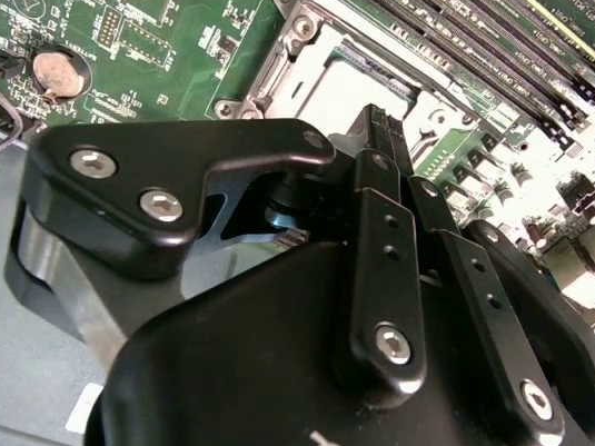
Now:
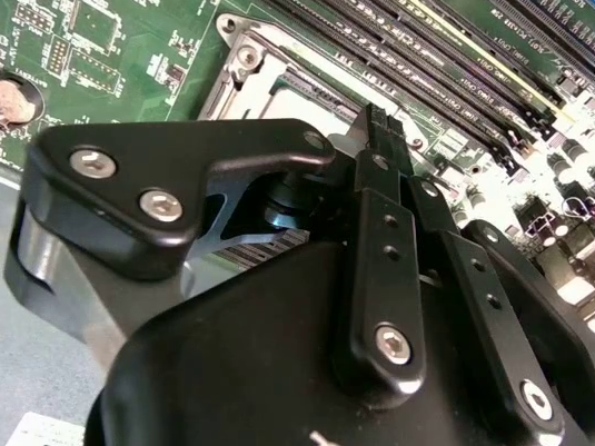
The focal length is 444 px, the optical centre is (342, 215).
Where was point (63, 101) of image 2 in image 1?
[112, 75]
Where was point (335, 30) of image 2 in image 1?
[393, 0]
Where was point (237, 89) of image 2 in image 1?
[291, 61]
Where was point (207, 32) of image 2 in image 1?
[262, 3]
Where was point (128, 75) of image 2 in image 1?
[179, 47]
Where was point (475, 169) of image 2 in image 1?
[523, 146]
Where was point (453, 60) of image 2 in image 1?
[509, 32]
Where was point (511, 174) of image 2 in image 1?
[564, 148]
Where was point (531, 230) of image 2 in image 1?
[577, 209]
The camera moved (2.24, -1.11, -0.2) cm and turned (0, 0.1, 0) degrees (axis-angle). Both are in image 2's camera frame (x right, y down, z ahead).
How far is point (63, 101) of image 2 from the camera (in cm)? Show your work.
Same point in image 1: (112, 75)
Lens distortion: small
Without the rotation = (112, 75) rotated by (0, -0.1, 0) degrees = (111, 75)
Parallax in x = 111 - 63 = 48 px
Pixels from centre = 111 - 342 = -231 px
Depth = (focal length * move right - pixels from centre * move ahead) / parallax = (444 * 2.24 - (-231) * (-0.2)) / 48 = (994.56 - 46.2) / 48 = 948.36 / 48 = 19.8 cm
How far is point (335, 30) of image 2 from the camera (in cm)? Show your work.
Same point in image 1: (393, 0)
Lens distortion: small
Without the rotation = (393, 0) rotated by (0, -0.1, 0) degrees = (392, 0)
Parallax in x = 392 - 335 = 57 px
Pixels from centre = 392 - 342 = 50 px
Depth = (focal length * move right - pixels from centre * move ahead) / parallax = (444 * 2.24 - 50 * (-0.2)) / 57 = (994.56 - (-10)) / 57 = 1004.56 / 57 = 17.6 cm
